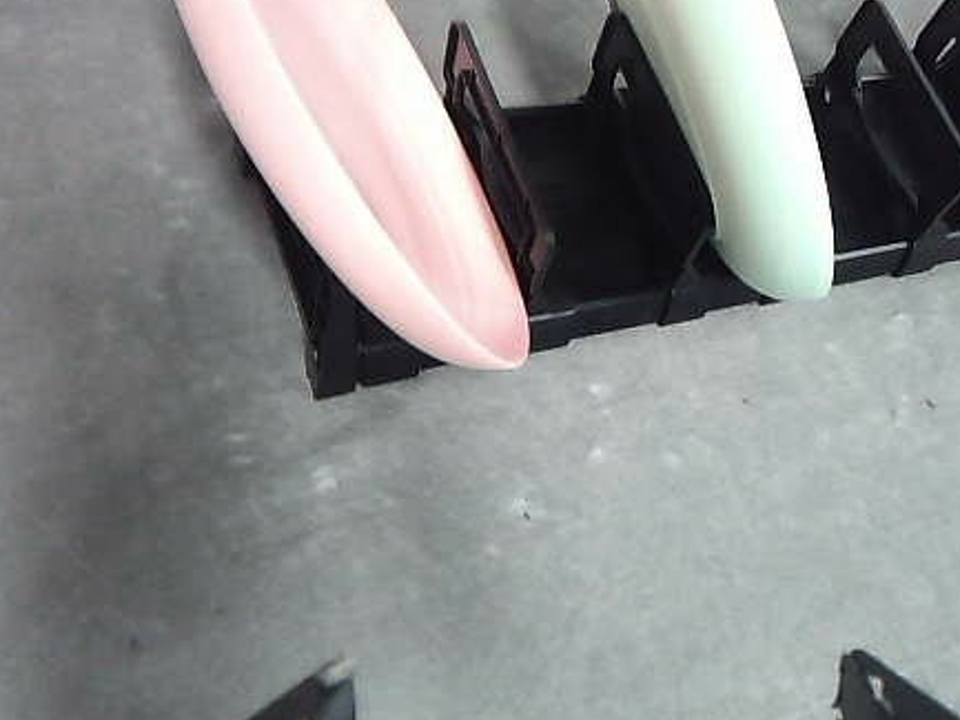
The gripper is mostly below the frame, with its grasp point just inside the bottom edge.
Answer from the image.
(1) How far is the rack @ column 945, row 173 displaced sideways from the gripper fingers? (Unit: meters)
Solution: Just about 0.16 m right.
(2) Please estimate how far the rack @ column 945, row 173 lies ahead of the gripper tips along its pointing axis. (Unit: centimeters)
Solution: The rack @ column 945, row 173 is 38 cm ahead.
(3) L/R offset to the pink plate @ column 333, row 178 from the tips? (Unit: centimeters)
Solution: 7 cm left, approximately.
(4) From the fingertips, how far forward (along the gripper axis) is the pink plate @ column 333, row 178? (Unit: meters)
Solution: 0.17 m along the approach axis.
